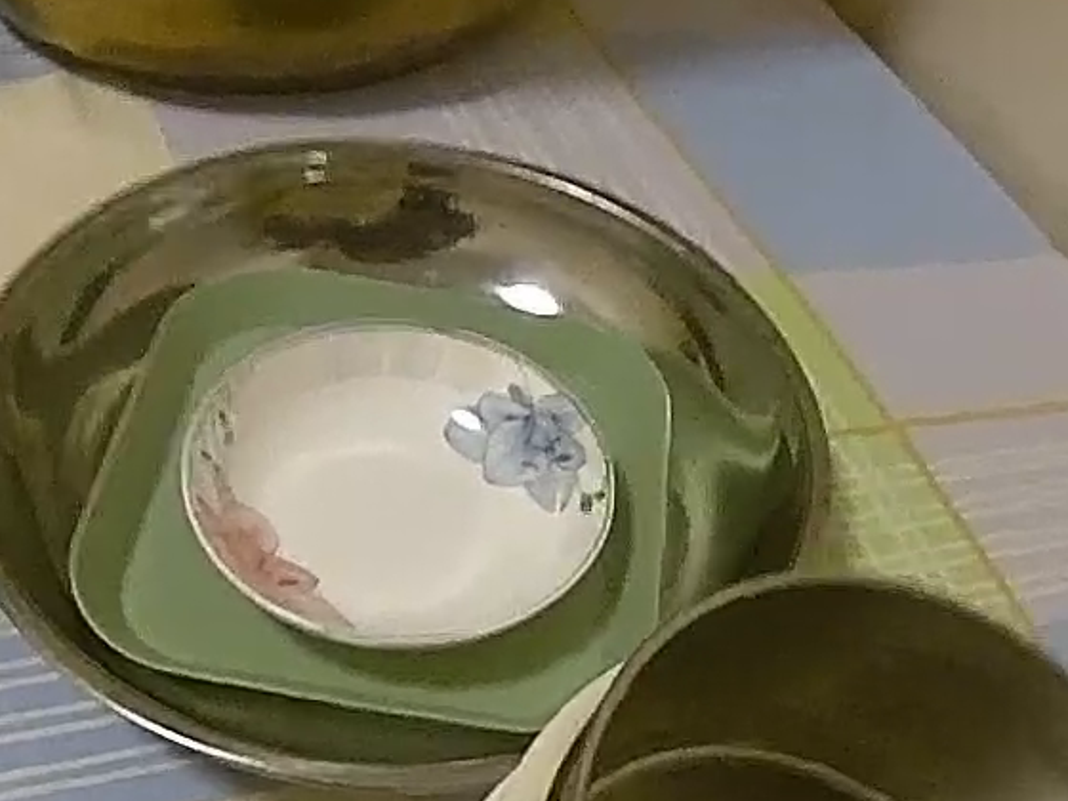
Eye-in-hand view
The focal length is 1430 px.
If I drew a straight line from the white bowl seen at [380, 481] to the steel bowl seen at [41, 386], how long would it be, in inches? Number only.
3.5
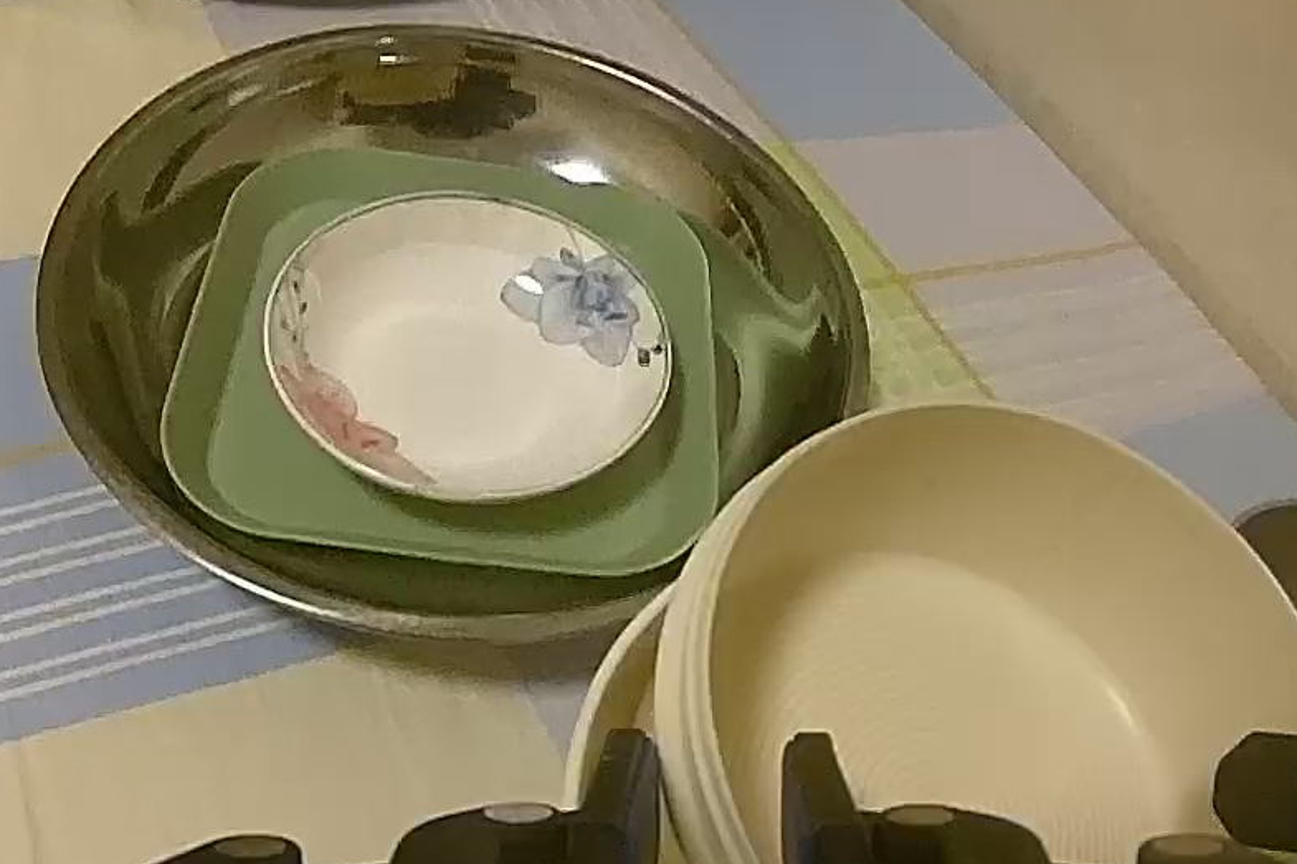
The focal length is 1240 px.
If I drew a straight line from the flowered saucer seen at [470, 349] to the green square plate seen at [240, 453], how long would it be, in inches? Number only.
2.7
